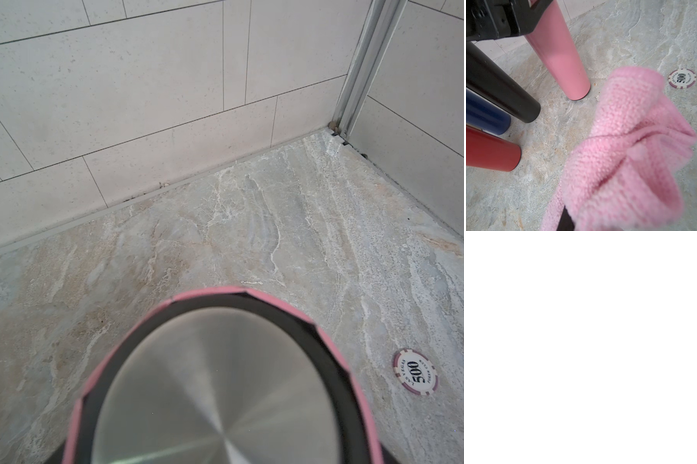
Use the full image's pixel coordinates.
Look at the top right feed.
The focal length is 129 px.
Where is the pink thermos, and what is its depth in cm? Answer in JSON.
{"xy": [557, 56], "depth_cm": 21.3}
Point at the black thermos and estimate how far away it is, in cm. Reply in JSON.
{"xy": [488, 84], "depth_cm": 24.1}
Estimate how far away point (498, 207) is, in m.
0.285
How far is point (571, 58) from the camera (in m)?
0.229
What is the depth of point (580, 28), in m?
0.426
